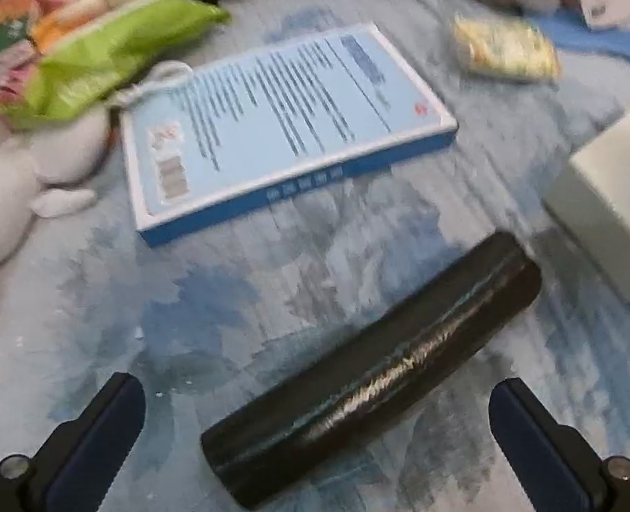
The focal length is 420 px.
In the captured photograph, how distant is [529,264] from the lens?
0.526ft

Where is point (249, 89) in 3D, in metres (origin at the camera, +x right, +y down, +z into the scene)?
(-0.035, -0.090, 0.214)

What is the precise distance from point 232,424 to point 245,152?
0.123 metres

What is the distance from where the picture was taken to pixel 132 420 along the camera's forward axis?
0.320 feet

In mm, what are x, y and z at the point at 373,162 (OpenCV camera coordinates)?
(29, -46, 204)

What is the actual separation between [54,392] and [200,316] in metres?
0.083

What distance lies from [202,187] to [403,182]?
0.099m

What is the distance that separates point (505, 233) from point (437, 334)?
0.057 metres

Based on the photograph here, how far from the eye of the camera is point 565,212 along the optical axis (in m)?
0.189

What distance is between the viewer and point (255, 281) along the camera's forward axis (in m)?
0.186

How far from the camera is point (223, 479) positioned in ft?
0.426

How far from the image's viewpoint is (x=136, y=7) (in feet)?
0.639

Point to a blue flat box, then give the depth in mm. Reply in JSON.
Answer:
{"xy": [285, 124], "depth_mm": 202}

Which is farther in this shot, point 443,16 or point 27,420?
point 443,16

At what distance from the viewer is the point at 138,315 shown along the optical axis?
18.0cm

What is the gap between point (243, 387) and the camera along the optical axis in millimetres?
166

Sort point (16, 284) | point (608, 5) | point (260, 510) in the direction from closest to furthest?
point (260, 510), point (16, 284), point (608, 5)

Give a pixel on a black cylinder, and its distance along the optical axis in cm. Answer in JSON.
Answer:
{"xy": [374, 370], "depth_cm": 14.6}

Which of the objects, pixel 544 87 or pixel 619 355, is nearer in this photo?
pixel 619 355
